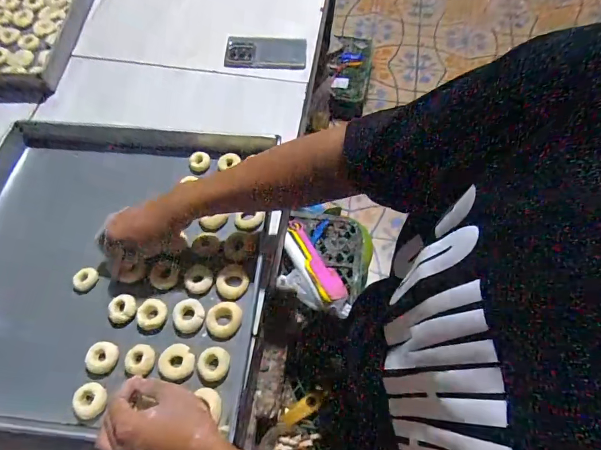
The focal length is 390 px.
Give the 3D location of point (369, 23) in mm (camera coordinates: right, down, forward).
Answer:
(418, -1229, 2367)

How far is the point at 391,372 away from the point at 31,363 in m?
0.62

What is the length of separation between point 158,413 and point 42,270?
1.409 ft

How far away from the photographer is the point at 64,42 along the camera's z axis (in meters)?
0.82

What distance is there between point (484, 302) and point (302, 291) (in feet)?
1.57

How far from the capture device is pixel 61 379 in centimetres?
67.4

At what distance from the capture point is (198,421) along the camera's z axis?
1.355 feet

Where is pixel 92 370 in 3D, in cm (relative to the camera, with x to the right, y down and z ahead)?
(-26.9, 18.7, 50.0)

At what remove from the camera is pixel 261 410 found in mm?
606

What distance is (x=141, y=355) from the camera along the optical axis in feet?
1.70

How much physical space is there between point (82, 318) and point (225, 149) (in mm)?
416

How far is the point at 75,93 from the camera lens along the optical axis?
0.80 meters

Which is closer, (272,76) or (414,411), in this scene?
(414,411)

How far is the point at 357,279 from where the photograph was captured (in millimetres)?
753

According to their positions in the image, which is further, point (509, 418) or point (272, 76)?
point (272, 76)

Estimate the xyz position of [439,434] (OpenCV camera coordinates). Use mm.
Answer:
(107, 162, 299)

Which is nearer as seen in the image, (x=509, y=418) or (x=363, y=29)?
(x=509, y=418)

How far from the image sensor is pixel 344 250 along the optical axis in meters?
0.78

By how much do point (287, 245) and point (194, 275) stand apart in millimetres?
225

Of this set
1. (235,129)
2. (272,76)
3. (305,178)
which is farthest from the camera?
(235,129)

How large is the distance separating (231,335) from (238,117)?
20.84 inches

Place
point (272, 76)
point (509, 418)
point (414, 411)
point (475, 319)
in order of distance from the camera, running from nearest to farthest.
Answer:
point (509, 418), point (475, 319), point (414, 411), point (272, 76)

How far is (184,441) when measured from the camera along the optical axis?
1.306 ft
